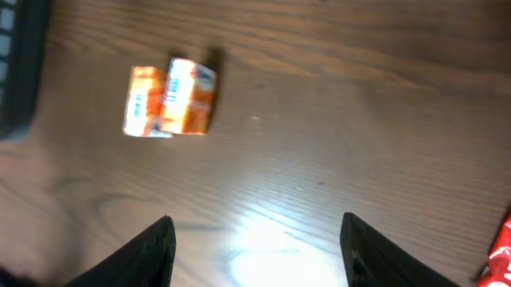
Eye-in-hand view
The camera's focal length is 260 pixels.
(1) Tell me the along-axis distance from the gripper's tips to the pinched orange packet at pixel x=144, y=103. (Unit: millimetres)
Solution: 189 millimetres
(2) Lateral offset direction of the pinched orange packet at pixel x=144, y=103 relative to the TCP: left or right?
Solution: Left
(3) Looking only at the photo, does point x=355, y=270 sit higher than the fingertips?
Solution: No
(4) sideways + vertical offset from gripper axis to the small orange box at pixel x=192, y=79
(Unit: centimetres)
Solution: Left by 6.0 centimetres, up by 2.2 centimetres
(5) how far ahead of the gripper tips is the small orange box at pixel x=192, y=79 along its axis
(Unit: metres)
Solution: 0.182 metres
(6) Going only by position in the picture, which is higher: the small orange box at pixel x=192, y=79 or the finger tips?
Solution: The small orange box at pixel x=192, y=79
